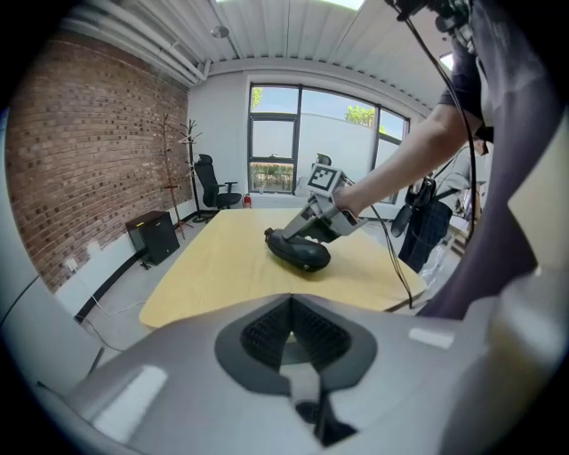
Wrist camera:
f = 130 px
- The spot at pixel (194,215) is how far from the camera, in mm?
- Looks like 2408 millimetres.
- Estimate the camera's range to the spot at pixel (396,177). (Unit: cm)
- Its depth is about 19.5 centimetres.
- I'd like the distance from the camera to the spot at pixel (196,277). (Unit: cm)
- It's roughly 24.0 centimetres from the lens.
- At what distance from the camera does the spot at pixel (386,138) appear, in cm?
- Close to 218.3 centimetres.
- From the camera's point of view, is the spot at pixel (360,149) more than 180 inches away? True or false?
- false
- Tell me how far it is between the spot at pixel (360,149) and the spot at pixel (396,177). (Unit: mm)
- Looks like 2873 millimetres.
